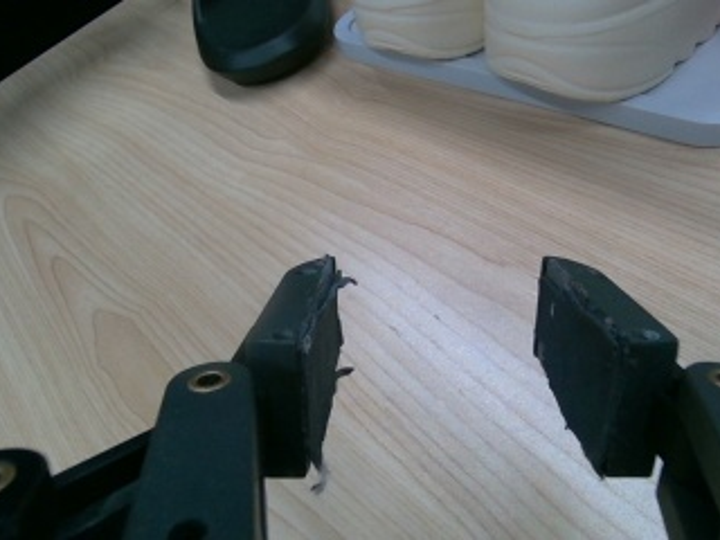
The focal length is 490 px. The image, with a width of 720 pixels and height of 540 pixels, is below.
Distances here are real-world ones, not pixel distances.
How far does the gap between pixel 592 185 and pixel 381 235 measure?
93 mm

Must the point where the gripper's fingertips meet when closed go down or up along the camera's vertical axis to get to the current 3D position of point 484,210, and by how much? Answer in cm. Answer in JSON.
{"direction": "up", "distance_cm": 3.2}

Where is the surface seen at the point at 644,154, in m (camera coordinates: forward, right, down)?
(0.200, 0.122, -0.050)

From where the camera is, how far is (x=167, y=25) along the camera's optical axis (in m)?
0.42

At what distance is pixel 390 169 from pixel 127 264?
0.14 m

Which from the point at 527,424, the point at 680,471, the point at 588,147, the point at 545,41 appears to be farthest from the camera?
the point at 588,147

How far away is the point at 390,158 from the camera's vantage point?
9.69 inches

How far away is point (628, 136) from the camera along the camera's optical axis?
0.684 feet

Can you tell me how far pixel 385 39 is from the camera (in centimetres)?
25.7

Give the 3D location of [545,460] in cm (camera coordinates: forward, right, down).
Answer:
(14.9, 5.8, 6.0)

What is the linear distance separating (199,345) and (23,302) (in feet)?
0.39

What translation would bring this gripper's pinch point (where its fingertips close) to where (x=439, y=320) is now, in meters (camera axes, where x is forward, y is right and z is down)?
(0.076, 0.013, 0.013)

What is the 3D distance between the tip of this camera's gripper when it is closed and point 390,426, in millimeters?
77

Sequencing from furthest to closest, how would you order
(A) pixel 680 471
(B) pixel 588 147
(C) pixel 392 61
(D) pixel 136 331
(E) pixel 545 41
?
(C) pixel 392 61 → (D) pixel 136 331 → (B) pixel 588 147 → (E) pixel 545 41 → (A) pixel 680 471

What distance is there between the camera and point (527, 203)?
205 mm

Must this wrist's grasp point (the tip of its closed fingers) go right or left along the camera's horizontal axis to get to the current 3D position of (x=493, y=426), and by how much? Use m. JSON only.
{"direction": "right", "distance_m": 0.027}

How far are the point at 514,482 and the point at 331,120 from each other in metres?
0.21

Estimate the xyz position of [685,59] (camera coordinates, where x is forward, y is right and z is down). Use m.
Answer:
(0.205, 0.145, -0.094)

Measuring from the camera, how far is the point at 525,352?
17.0 centimetres

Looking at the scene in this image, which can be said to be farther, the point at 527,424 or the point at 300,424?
the point at 527,424

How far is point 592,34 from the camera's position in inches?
7.15

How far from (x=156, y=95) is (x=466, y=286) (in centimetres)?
27.7

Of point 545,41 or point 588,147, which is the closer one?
point 545,41

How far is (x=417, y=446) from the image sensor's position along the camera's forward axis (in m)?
0.16

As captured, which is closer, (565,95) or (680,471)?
(680,471)

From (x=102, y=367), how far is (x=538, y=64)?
231 mm

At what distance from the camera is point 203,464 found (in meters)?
0.06
